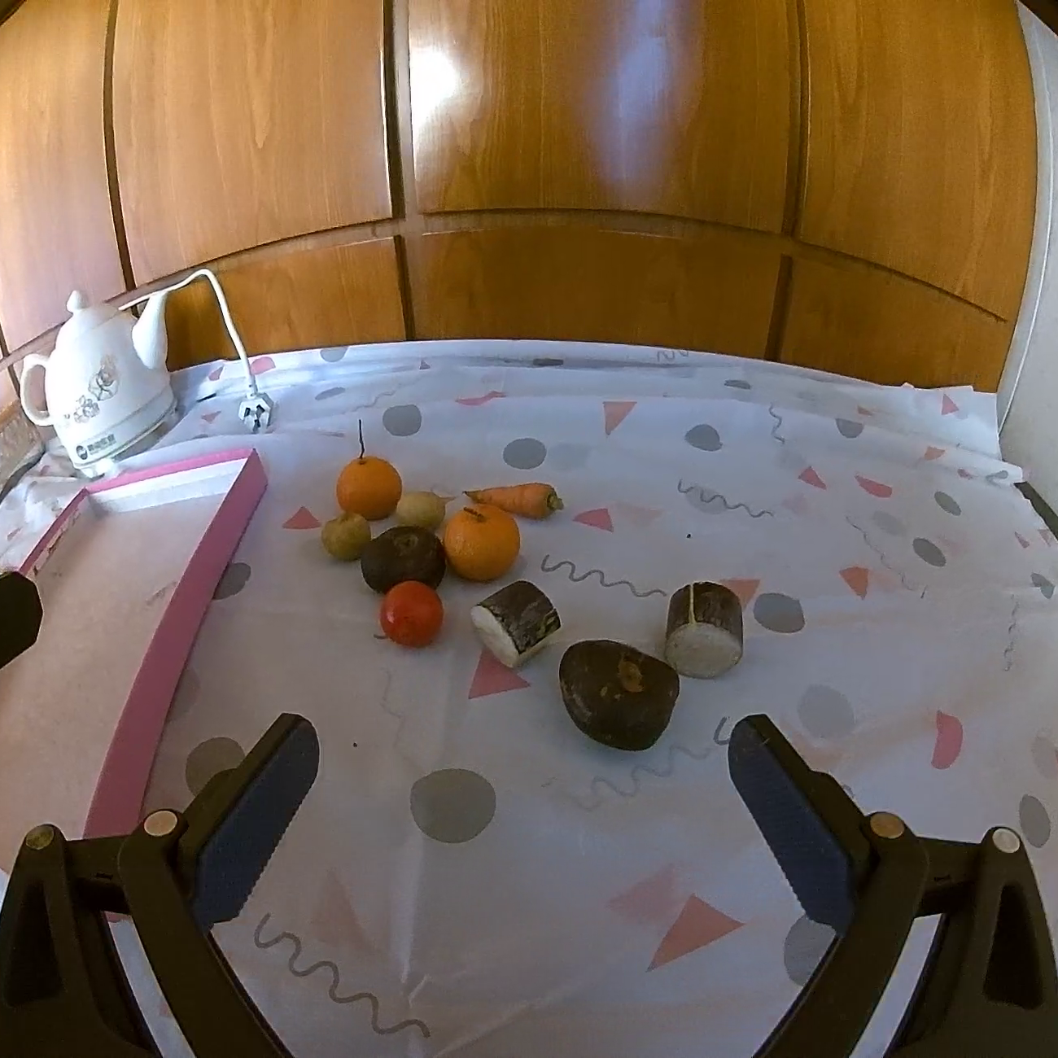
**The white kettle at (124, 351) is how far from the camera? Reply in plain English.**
Somewhere near 342 mm.

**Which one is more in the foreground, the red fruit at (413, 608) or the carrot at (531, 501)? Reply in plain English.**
It looks like the red fruit is nearer.

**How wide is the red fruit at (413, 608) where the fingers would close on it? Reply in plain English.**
roughly 28 mm

